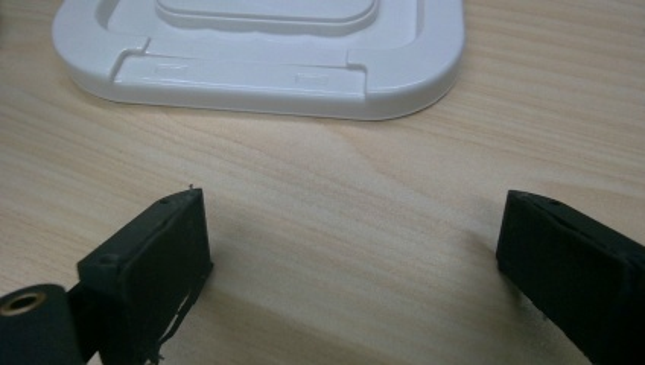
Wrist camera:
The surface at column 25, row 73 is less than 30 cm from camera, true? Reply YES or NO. YES.
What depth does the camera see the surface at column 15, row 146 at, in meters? I'd estimate 0.120 m.
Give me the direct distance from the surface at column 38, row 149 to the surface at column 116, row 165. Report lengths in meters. Around 0.031 m.
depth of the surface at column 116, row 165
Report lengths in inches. It's 4.6 in away.
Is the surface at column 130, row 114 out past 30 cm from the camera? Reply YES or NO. NO.
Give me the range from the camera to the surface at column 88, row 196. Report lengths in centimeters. The camera is 11.0 cm from the surface at column 88, row 196.
